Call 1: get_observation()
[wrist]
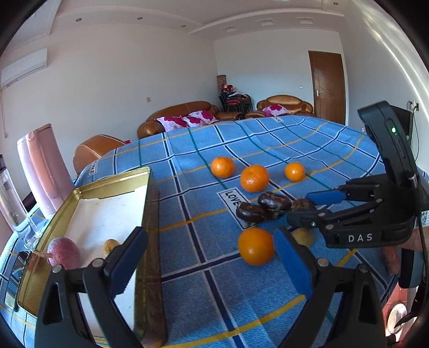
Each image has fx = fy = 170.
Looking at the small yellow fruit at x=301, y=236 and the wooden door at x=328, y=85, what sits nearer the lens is the small yellow fruit.
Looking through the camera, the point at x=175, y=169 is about 0.4 m away.
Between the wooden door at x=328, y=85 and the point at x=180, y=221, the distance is 4.5 m.
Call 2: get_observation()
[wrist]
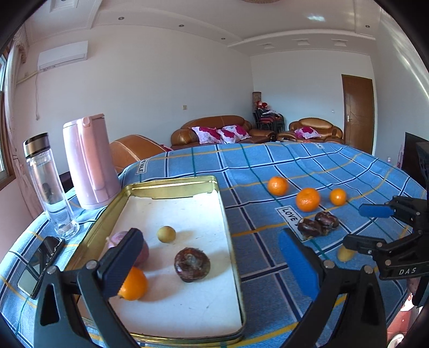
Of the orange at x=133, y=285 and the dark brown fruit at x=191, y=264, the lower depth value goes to the orange.
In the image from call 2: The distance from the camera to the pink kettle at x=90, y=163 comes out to 0.3 m.
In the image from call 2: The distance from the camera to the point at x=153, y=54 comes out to 2.0 m.
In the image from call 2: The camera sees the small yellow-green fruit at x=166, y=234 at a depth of 0.2 m.
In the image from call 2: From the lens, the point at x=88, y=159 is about 0.3 m away.
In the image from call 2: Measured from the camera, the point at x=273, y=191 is 0.3 m away.
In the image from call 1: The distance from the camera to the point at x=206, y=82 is 3.7 m.
